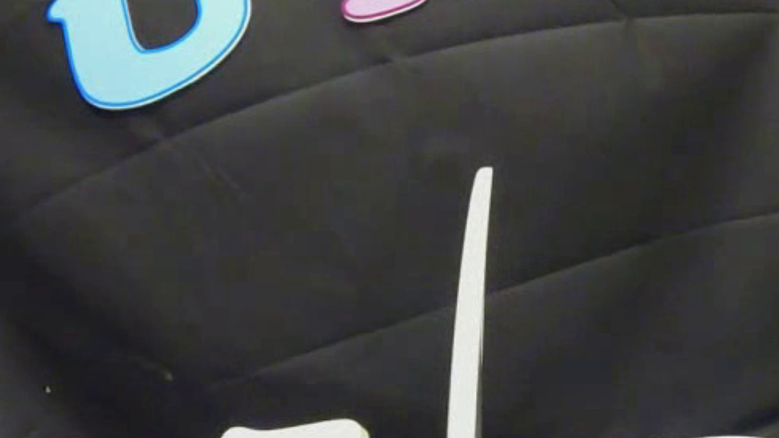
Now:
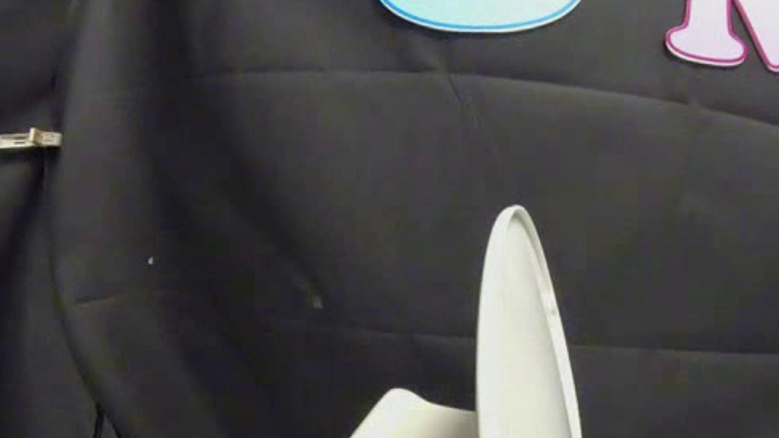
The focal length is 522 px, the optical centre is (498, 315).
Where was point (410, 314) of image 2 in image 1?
[240, 356]
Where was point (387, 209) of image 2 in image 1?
[179, 272]
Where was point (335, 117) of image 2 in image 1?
[103, 214]
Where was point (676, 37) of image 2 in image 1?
[351, 5]
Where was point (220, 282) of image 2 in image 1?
[101, 384]
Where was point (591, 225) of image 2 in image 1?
[352, 212]
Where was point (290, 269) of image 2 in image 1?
[140, 353]
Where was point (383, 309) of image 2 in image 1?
[224, 357]
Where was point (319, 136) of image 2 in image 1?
[100, 235]
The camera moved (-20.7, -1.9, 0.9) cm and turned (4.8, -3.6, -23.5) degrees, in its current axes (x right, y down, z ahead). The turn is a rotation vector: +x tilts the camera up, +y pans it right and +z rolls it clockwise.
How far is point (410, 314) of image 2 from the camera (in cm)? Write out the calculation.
In image 1: (240, 356)
Lens distortion: too large to triangulate
Depth ≈ 70.9 cm
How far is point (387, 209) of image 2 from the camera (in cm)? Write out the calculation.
In image 1: (179, 272)
Lens distortion: too large to triangulate
Depth ≈ 66.0 cm
